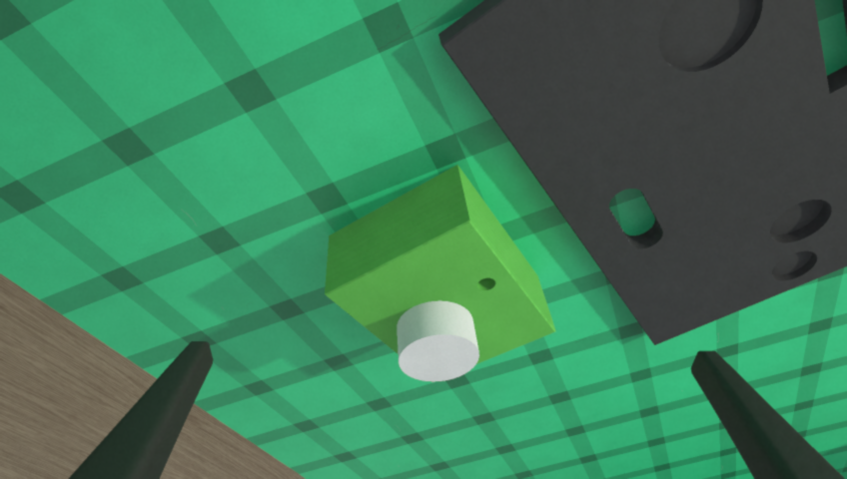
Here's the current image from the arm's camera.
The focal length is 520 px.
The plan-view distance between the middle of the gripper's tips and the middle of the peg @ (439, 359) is 2.9 in.
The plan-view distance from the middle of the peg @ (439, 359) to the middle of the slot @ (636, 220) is 3.6 in.
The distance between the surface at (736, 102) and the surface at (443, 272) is 4.6 in.
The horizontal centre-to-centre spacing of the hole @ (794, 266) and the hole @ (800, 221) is 1.2 in.
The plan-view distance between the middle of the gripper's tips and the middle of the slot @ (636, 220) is 3.9 in.
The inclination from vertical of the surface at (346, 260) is 0 degrees.
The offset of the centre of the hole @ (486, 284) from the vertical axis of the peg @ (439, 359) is 1.2 in.
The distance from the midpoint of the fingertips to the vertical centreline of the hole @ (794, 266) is 7.5 in.
